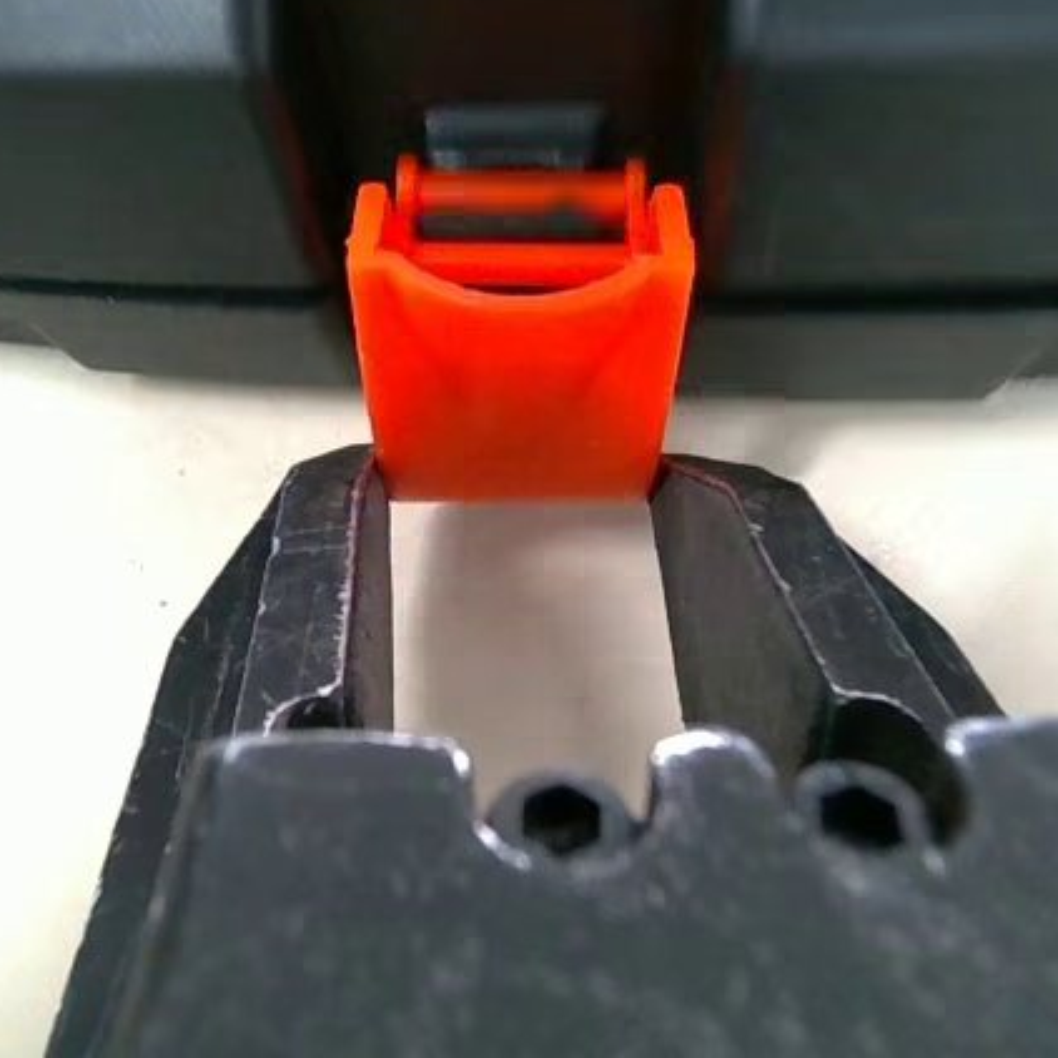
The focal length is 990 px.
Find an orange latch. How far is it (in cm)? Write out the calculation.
Position in the image: (517, 362)
Endpoints: (357, 327), (683, 327)
Span in pixels = 683 - 357 = 326 px
Real span ~ 2.6 cm
Distance = focal length * real span / span in pixels = 990 * 2.6 / 326 = 7.9 cm
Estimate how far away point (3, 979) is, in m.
0.101
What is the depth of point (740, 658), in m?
0.079
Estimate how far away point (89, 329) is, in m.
0.108
